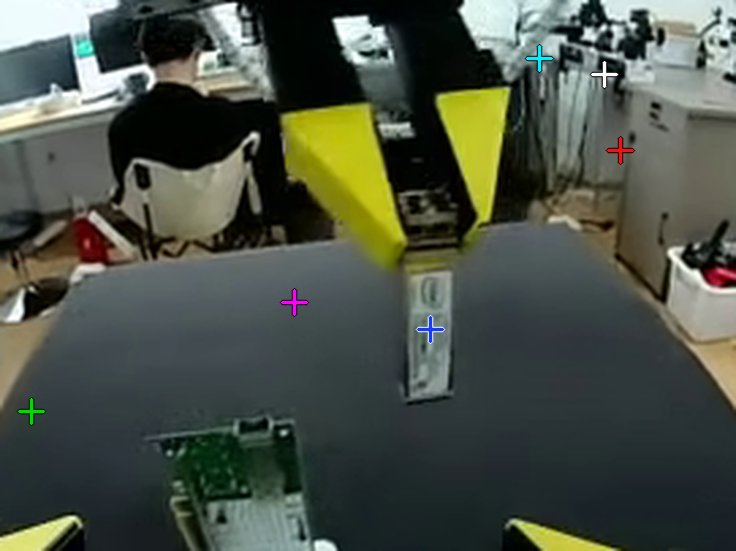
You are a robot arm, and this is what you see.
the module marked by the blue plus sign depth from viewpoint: 0.5 feet
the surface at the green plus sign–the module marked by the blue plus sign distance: 1.6 feet
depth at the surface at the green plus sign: 1.5 feet
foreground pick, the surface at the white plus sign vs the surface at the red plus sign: the surface at the white plus sign
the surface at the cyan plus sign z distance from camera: 8.0 feet
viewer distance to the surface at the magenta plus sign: 2.0 feet
